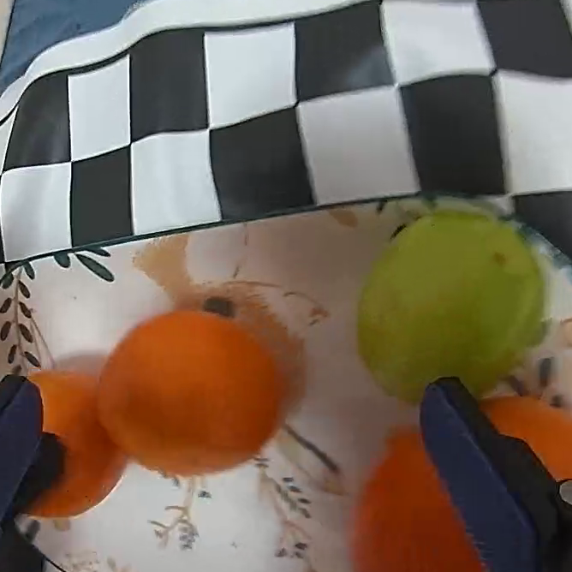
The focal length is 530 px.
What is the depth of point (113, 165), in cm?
22.6
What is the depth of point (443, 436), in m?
0.099
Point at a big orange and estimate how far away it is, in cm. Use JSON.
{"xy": [192, 392], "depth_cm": 16.1}
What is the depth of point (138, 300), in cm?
21.0
